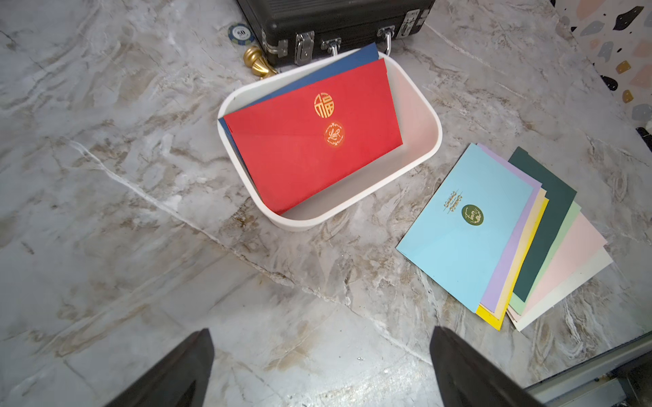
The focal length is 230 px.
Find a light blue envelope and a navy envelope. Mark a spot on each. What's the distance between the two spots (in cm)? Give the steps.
Light blue envelope: pixel (469, 232), depth: about 31.4 cm
Navy envelope: pixel (352, 59), depth: about 27.4 cm
Gap in the image plane: about 25.8 cm
Depth gap = 31.4 - 27.4 = 4.0 cm
Straight-line distance = sqrt(gap in the image plane^2 + depth gap^2) = sqrt(25.8^2 + 4.0^2) = 26.1 cm
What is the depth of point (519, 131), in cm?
39.9
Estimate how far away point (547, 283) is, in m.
0.314
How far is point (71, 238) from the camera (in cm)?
22.7
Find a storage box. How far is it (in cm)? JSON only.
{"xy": [419, 116], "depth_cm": 29.5}
